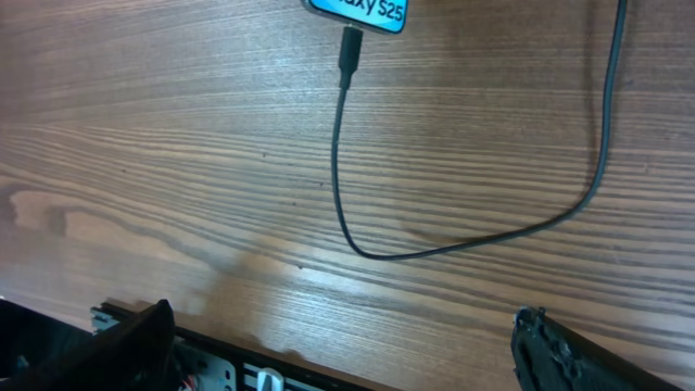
Prompt: Ranking the spot at x=210, y=74 and the spot at x=467, y=360 by distance from the camera, which comes out farther?
Response: the spot at x=210, y=74

Prompt: What depth would a depth sensor at the camera report for the spot at x=407, y=262 in mm?
Response: 291 mm

Prompt: Guess how far the spot at x=618, y=286 is from the lens. (Unit: mm)
Response: 234 mm

Prompt: Please determine how far apart the spot at x=467, y=360 and the spot at x=618, y=286 are. (Unit: mm)
Response: 123 mm

Prompt: Straight-line distance, the spot at x=379, y=179 to the spot at x=210, y=74 in mm?
Response: 195 mm

Prompt: How far back from the lens is the spot at x=669, y=115 in mm?
Response: 208 mm

